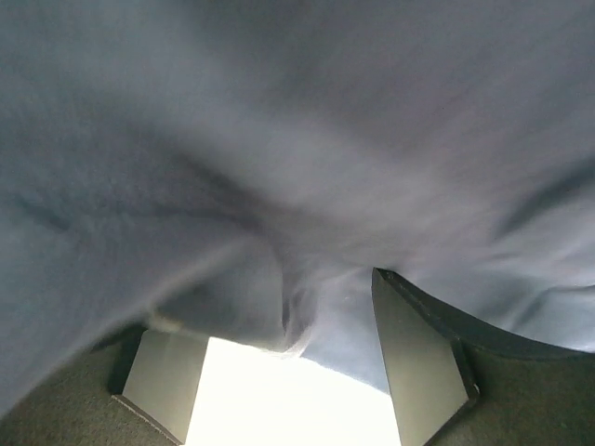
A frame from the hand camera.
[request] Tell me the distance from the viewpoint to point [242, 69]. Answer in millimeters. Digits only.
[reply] 83
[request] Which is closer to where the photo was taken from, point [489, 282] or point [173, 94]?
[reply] point [173, 94]
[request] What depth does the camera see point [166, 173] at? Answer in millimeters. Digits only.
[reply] 95
